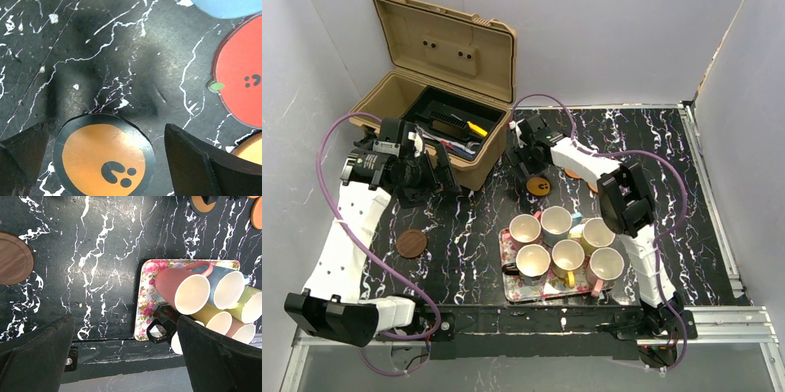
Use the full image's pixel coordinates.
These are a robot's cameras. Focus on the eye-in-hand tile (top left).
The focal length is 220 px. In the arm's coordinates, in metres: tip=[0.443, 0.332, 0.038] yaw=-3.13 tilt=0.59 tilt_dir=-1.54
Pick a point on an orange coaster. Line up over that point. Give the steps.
Orange coaster: at (103, 166)
Going straight down, the gripper lands at: (105, 118)
Gap right in the image ≈ -0.003 m
Gap up in the image ≈ -0.044 m
Image right, in the arm's axes = (cos(yaw), sin(yaw)) = (cos(-3.13), sin(-3.13)) = (-1.000, -0.012)
Image up, in the arm's axes = (-sin(yaw), cos(yaw)) = (0.012, -1.000)
Move = gap right · image right + gap up · image up = -0.003 · (-1.000, -0.012) + (-0.044) · (0.012, -1.000) = (0.002, 0.044) m
Target = tip + move = (0.443, 0.332) + (0.002, 0.044) = (0.445, 0.376) m
Distance to move = √(0.002² + 0.044²) = 0.044 m
Already lined up (within 0.02 m)? 0.044 ≥ 0.02, so no
